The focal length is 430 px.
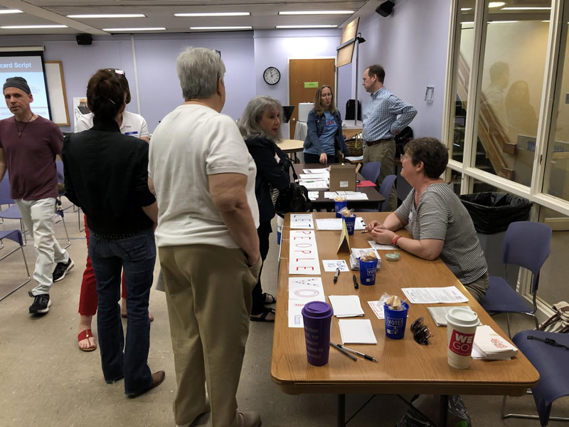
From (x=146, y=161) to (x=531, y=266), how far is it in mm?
2088

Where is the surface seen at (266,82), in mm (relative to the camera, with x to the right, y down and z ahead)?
(-405, -2913, 9500)

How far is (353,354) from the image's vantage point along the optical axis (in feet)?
4.30

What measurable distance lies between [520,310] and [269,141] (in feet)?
5.25

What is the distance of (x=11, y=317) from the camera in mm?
3105

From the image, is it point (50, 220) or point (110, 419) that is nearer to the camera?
point (110, 419)

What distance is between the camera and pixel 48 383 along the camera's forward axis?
2.35m

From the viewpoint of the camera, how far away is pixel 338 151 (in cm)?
504

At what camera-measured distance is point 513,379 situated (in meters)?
1.18

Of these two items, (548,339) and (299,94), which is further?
(299,94)

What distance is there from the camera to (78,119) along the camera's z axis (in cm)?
250

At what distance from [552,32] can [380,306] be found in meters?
2.37

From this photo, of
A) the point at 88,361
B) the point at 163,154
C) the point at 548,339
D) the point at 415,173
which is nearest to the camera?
the point at 163,154

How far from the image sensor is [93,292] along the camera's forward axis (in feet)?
8.25

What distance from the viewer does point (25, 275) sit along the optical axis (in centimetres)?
388

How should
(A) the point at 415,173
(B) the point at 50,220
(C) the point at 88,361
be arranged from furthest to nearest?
(B) the point at 50,220 > (C) the point at 88,361 > (A) the point at 415,173

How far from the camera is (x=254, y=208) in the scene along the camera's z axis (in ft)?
5.24

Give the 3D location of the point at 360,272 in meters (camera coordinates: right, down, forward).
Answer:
(0.32, 0.25, 1.76)

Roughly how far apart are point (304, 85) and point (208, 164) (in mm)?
8543

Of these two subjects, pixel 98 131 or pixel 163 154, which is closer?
pixel 163 154

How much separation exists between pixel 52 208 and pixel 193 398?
2110 millimetres

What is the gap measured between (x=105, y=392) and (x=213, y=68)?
1.79 metres

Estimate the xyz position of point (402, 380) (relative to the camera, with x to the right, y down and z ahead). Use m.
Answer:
(0.33, 0.46, 1.19)
